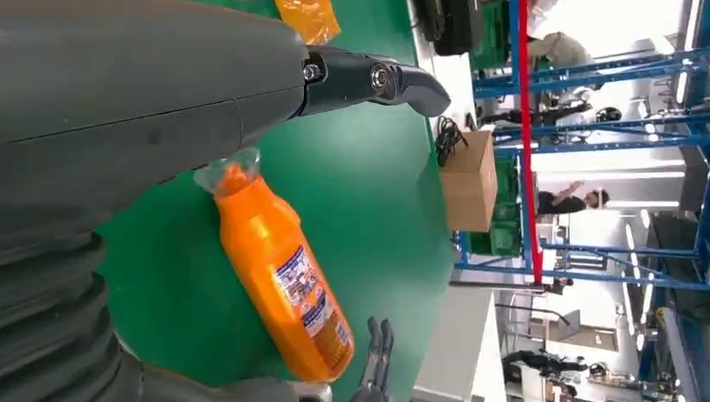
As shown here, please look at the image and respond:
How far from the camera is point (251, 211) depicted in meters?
0.313

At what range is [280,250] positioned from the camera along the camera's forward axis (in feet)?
1.068

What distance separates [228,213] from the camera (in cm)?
31.2

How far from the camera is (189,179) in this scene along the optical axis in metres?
0.320

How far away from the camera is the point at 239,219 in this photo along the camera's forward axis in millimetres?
312

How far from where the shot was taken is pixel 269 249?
0.320 m

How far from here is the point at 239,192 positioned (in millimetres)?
308

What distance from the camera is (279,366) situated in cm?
39.7
